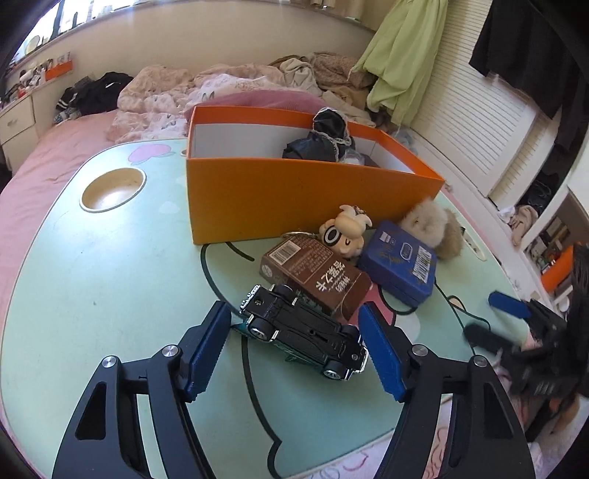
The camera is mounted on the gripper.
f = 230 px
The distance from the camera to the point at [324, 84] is 94.6 centimetres.
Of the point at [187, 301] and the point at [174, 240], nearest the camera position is the point at [187, 301].
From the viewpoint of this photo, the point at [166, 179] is 19.4 centimetres away.
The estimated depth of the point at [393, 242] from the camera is 17.3 centimetres.
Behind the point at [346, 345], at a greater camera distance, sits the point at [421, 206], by 8.6 centimetres.
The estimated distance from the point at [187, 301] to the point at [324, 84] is 122.5 centimetres.
